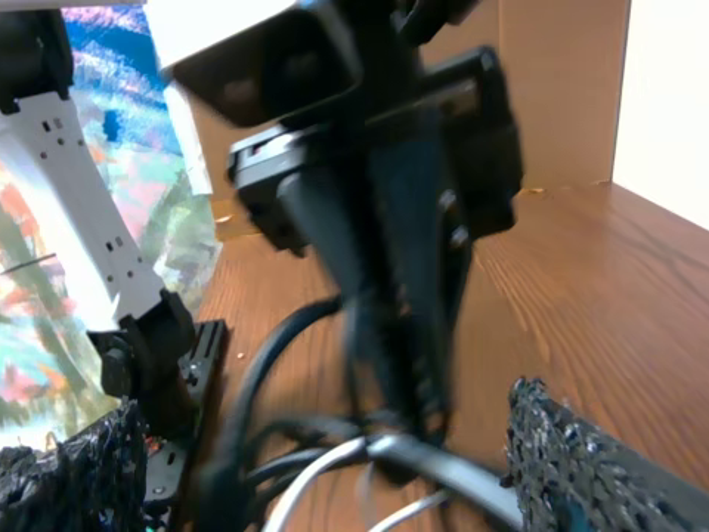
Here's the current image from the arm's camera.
Question: Let me know whether point [612, 404] is farther from the camera than 1000 mm. (Y/N)
Answer: N

Question: Please tell me whether point [247, 229] or point [234, 59] is farther from the camera.
Answer: point [247, 229]

Question: Please identify which of point [281, 359] and point [34, 315] is nearest the camera.
Answer: point [281, 359]

Question: Could you check which is nearer to the camera, point [587, 124] or point [692, 126]?
Answer: point [692, 126]

